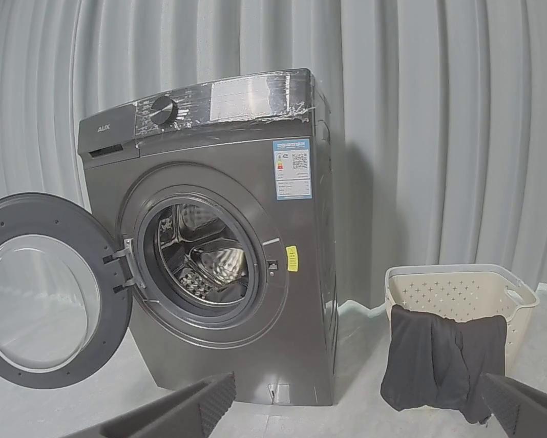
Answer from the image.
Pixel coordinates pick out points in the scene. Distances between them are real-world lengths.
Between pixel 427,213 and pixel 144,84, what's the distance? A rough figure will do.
53 inches.
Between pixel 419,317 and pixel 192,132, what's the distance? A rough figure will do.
24 inches.
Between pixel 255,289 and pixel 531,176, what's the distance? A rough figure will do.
48 inches.
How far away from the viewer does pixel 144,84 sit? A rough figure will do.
44 inches.
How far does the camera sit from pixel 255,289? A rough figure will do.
24 inches.
